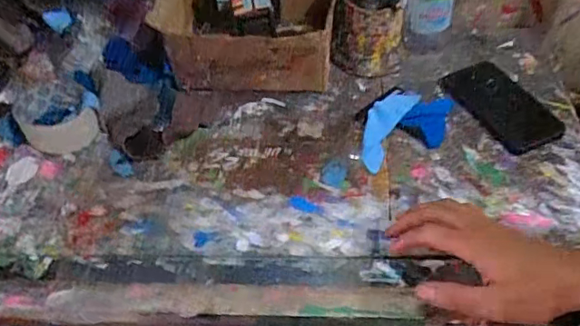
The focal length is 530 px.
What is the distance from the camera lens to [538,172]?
21.88 inches

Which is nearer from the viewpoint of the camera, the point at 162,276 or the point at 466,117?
the point at 162,276

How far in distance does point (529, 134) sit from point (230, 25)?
0.40m

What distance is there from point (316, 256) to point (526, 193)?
231mm

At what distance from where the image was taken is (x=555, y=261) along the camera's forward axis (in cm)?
39.0

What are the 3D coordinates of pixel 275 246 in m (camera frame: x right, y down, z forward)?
(-0.014, 0.083, 0.527)

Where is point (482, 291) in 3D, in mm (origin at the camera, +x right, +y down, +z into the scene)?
(149, 100, 397)

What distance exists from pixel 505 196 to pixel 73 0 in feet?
1.82

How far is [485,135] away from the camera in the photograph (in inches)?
23.54

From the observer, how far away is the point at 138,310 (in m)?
0.45

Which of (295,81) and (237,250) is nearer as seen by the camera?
(237,250)

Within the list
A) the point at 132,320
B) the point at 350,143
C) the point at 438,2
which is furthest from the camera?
the point at 438,2

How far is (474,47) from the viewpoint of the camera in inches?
27.19

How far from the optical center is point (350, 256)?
20.33 inches

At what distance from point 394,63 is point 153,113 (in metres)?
0.31

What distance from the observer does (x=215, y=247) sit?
1.746ft

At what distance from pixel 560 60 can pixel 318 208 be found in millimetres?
470

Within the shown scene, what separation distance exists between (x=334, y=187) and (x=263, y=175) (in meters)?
0.08

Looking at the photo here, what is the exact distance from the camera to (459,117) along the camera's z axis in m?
0.61

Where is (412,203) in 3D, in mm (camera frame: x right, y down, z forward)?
(130, 43, 551)

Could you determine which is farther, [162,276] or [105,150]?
[105,150]

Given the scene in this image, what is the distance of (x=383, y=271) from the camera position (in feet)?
1.65

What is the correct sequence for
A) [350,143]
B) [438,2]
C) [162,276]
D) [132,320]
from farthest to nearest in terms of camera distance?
1. [438,2]
2. [350,143]
3. [162,276]
4. [132,320]
